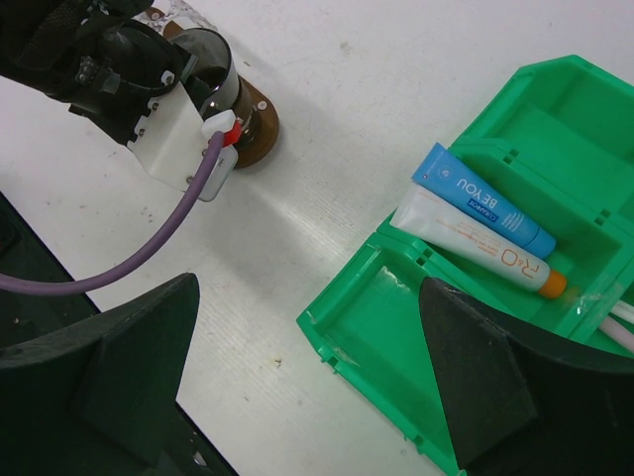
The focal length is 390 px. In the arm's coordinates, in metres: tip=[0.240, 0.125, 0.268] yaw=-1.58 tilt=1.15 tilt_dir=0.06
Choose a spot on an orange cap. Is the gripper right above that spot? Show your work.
Orange cap: at (553, 288)
Going straight down, the gripper lands at: (349, 324)
Offset right in the picture ≈ 0.190 m
Offset up in the picture ≈ 0.031 m
Picture right, in the arm's axes = (cos(yaw), sin(yaw)) = (cos(-1.58), sin(-1.58)) = (-0.009, -1.000)
Picture up, in the arm's axes = (-sin(yaw), cos(yaw)) = (1.000, -0.009)
Move = offset right × picture right + offset up × picture up = 0.190 × (-0.009, -1.000) + 0.031 × (1.000, -0.009) = (0.029, -0.190) m
Target = tip + move = (0.240, 0.125) + (0.029, -0.190) = (0.269, -0.065) m
Distance to move = √(0.029² + (-0.190)²) = 0.192 m
Lined up (within 0.02 m)? 0.192 ≥ 0.02, so no
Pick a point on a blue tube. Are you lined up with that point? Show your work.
Blue tube: at (441, 173)
Going straight down, the gripper lands at: (349, 324)
Offset right in the picture ≈ 0.094 m
Offset up in the picture ≈ 0.140 m
Picture right, in the arm's axes = (cos(yaw), sin(yaw)) = (cos(-1.58), sin(-1.58)) = (-0.009, -1.000)
Picture up, in the arm's axes = (-sin(yaw), cos(yaw)) = (1.000, -0.009)
Move = offset right × picture right + offset up × picture up = 0.094 × (-0.009, -1.000) + 0.140 × (1.000, -0.009) = (0.139, -0.095) m
Target = tip + move = (0.240, 0.125) + (0.139, -0.095) = (0.379, 0.030) m
Distance to move = √(0.139² + (-0.095)²) = 0.168 m
Lined up (within 0.02 m)? 0.168 ≥ 0.02, so no
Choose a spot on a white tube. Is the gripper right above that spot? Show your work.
White tube: at (423, 215)
Going straight down, the gripper lands at: (349, 324)
Offset right in the picture ≈ 0.074 m
Offset up in the picture ≈ 0.099 m
Picture right, in the arm's axes = (cos(yaw), sin(yaw)) = (cos(-1.58), sin(-1.58)) = (-0.009, -1.000)
Picture up, in the arm's axes = (-sin(yaw), cos(yaw)) = (1.000, -0.009)
Move = offset right × picture right + offset up × picture up = 0.074 × (-0.009, -1.000) + 0.099 × (1.000, -0.009) = (0.098, -0.075) m
Target = tip + move = (0.240, 0.125) + (0.098, -0.075) = (0.338, 0.050) m
Distance to move = √(0.098² + (-0.075)²) = 0.123 m
Lined up (within 0.02 m)? 0.123 ≥ 0.02, so no
